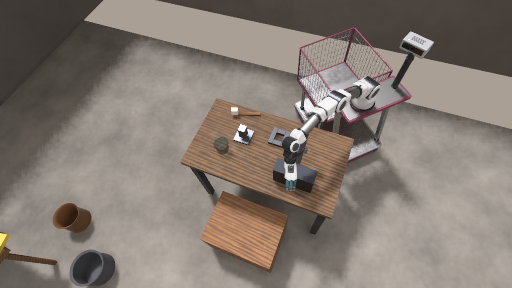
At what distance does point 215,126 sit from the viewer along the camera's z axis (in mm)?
2123

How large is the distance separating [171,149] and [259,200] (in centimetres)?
107.9

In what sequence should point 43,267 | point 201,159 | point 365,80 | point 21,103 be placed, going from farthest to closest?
point 21,103, point 43,267, point 201,159, point 365,80

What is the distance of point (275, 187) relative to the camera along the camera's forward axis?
6.113 ft

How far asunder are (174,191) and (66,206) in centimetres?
94.3

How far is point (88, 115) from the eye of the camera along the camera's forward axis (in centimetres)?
322.0

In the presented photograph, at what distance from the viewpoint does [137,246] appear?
2490mm

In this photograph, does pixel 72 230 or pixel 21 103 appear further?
pixel 21 103

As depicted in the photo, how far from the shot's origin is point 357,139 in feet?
8.75

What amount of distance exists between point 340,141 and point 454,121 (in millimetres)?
1675

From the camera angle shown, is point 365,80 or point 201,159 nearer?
point 365,80

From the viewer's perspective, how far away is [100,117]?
319.4 centimetres

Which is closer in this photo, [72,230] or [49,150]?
[72,230]

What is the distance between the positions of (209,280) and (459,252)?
2.06 meters

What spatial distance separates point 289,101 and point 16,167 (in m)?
3.00

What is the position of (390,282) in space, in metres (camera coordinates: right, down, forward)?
(1.066, 1.098, 2.221)

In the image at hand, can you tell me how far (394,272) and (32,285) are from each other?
9.960ft

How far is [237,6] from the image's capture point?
3.67 meters

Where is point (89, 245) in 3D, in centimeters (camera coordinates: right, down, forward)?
(-150.0, 91.4, 252.4)

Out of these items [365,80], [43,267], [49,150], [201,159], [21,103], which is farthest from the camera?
[21,103]

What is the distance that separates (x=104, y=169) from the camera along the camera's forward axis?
113.24 inches

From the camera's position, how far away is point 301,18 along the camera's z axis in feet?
11.31

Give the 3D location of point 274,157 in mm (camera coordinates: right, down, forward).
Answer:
(130, 95, 1967)
